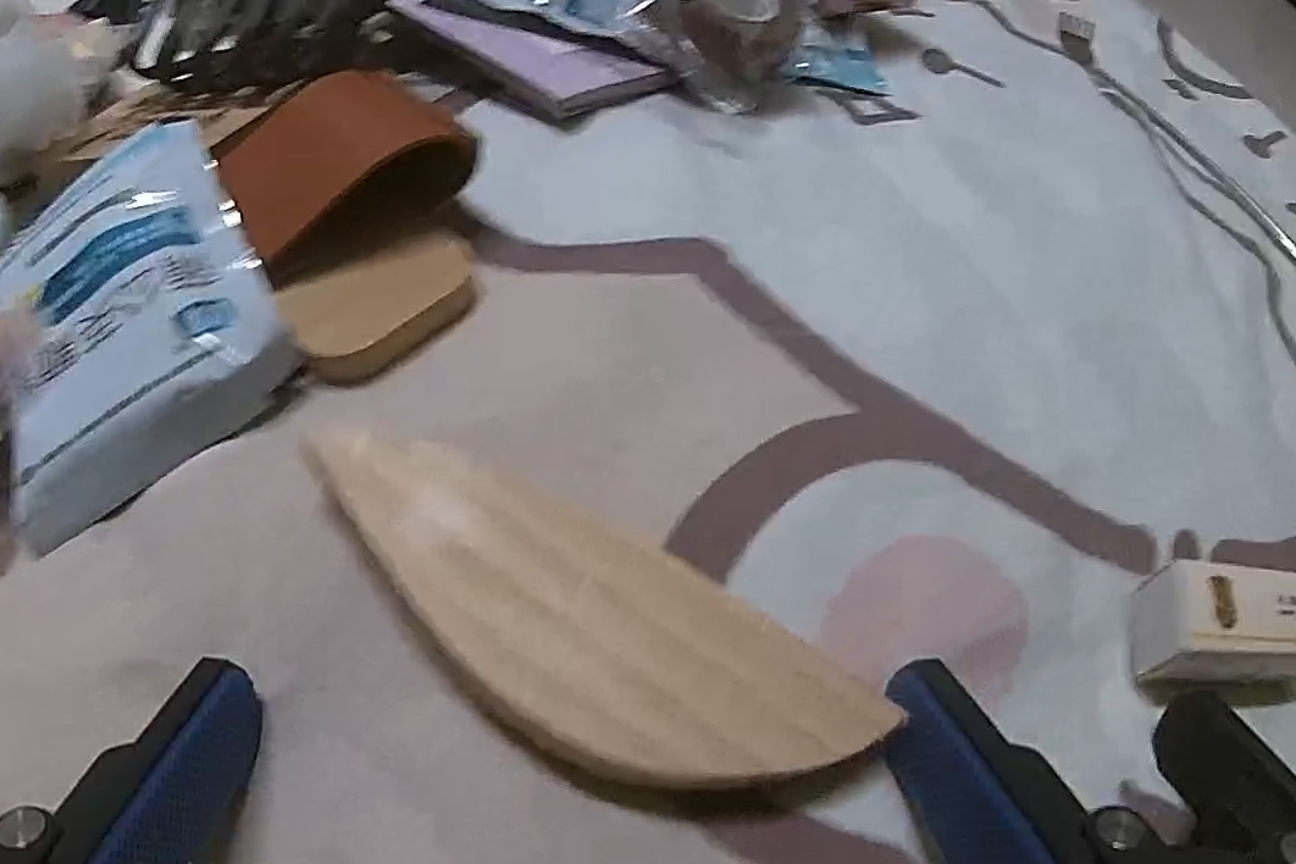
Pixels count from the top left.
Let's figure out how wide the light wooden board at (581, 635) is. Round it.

About 3 cm.

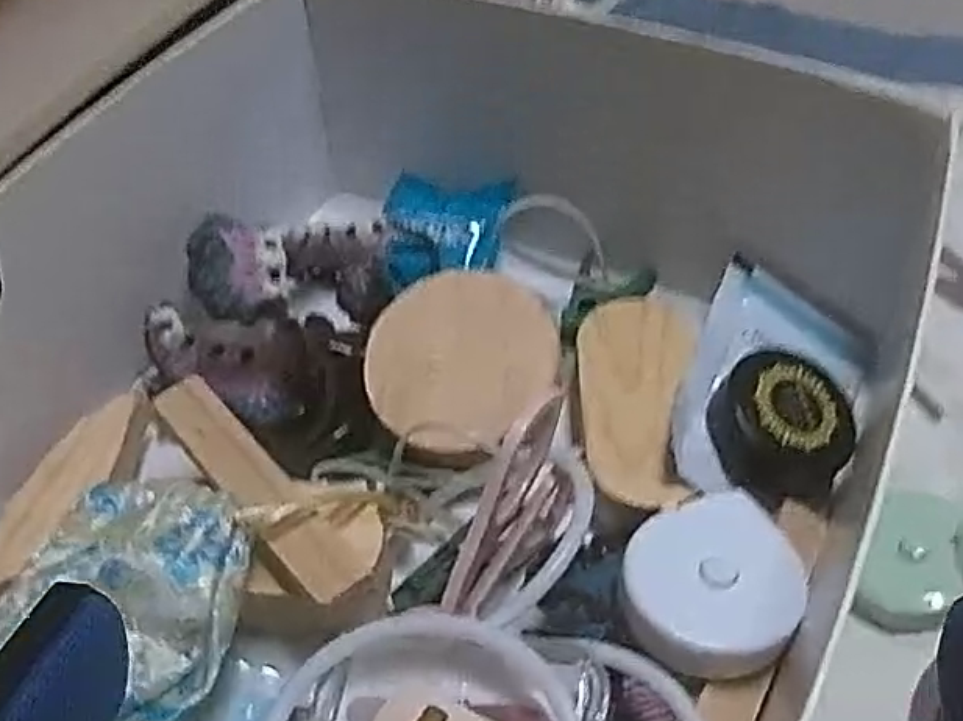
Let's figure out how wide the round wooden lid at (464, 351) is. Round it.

About 7 cm.

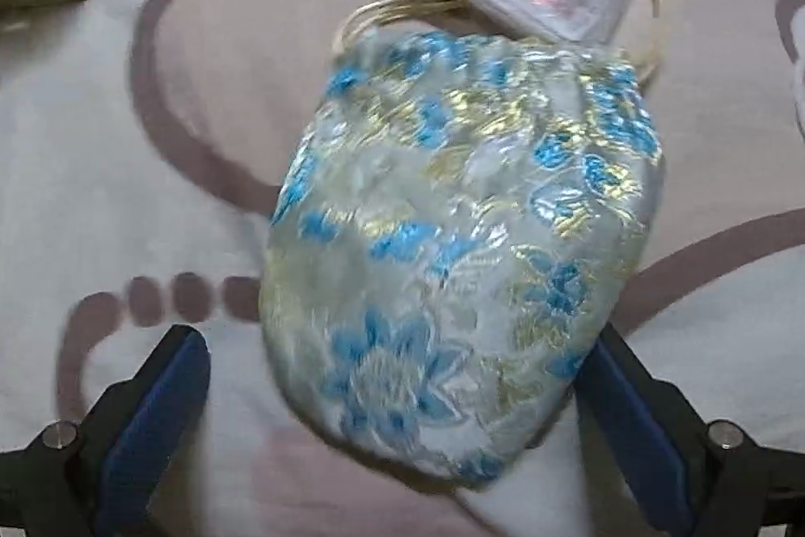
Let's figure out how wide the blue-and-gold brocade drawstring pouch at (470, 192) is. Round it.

About 8 cm.

